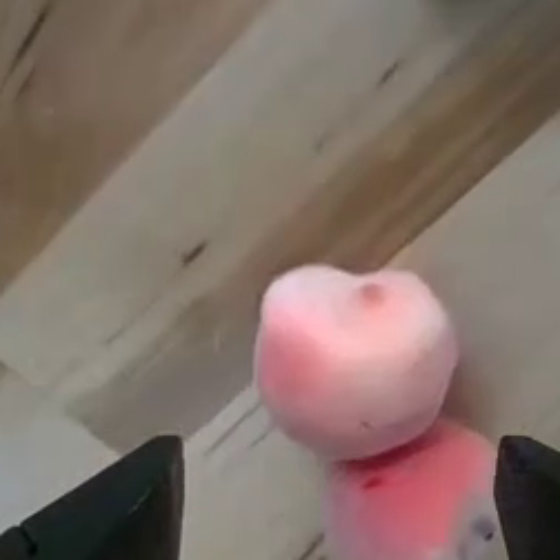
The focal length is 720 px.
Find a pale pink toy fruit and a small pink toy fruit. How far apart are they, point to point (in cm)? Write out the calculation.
Pale pink toy fruit: at (356, 343), depth ≈ 10.6 cm
Small pink toy fruit: at (410, 496), depth ≈ 11.7 cm
Gap across the image ≈ 2.7 cm
Depth gap = 11.7 - 10.6 = 1.1 cm
Distance = √(gap across the image² + depth gap²) = √(2.7² + 1.1²) = 2.9 cm
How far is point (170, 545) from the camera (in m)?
0.095
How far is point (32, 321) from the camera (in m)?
0.127
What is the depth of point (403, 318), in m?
0.108
